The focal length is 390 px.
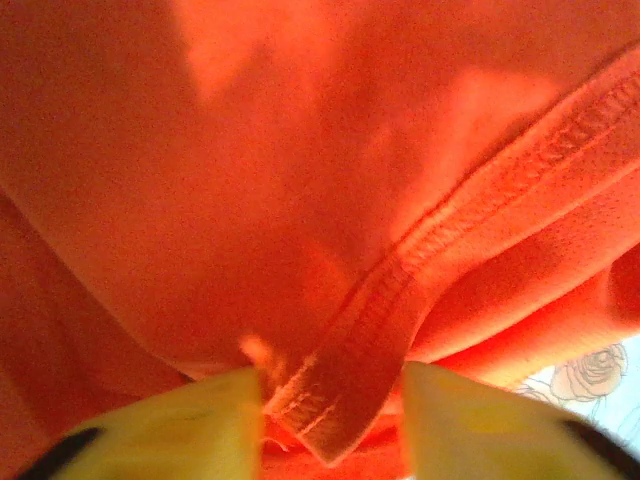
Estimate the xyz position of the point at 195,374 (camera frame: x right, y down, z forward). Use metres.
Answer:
(-0.030, 0.031, 0.089)

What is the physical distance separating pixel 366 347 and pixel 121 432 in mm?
54

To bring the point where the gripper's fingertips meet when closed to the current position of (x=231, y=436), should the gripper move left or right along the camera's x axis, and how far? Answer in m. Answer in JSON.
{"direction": "left", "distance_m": 0.018}

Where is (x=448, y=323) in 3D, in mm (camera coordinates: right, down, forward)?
(33, 22, 102)

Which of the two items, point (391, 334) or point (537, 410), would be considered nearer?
point (537, 410)

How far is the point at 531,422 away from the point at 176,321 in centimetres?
7.1

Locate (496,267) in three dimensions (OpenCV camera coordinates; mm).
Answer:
(45, 7, 100)

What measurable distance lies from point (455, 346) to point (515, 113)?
2.37 inches

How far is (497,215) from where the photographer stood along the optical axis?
0.304ft

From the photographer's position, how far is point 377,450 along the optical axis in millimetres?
121

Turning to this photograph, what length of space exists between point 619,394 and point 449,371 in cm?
11.9

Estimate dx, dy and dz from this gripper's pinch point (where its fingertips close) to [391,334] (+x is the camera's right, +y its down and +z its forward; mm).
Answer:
(15, -11, 1)

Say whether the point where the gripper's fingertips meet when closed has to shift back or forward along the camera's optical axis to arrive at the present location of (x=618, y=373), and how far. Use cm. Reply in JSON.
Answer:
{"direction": "forward", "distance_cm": 5.9}

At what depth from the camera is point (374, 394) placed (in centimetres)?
9.5

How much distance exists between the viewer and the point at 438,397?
2.83 inches

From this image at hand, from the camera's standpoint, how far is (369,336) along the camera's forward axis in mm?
95

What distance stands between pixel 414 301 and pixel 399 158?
3.5 centimetres

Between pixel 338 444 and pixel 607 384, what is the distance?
0.123 meters

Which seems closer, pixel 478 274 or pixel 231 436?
pixel 231 436

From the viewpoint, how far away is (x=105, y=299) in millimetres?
82

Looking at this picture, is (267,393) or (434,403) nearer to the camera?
(434,403)

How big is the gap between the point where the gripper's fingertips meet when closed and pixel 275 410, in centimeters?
1.6

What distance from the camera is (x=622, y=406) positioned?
0.154 meters

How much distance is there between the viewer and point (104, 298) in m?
0.082

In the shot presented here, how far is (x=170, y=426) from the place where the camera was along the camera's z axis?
6.6 cm
